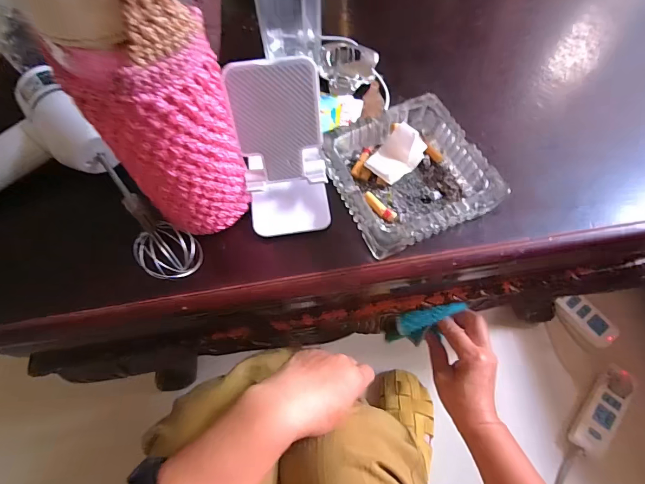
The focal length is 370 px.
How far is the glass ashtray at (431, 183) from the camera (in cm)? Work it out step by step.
Endpoints: (345, 205), (477, 147)
Actual size ≈ 12.4 cm
Size in pixels = √((477 − 345)² + (205 − 147)²) = 144 px
Distance from the camera = focal length × actual size / size in pixels = 370 × 12.4 / 144 = 31.9 cm
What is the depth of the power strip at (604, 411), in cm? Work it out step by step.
Endpoints: (625, 371), (584, 452)
Actual size ≈ 16.7 cm
Size in pixels = √((625 − 584)² + (452 − 371)²) = 91 px
Distance from the camera = focal length × actual size / size in pixels = 370 × 16.7 / 91 = 67.9 cm
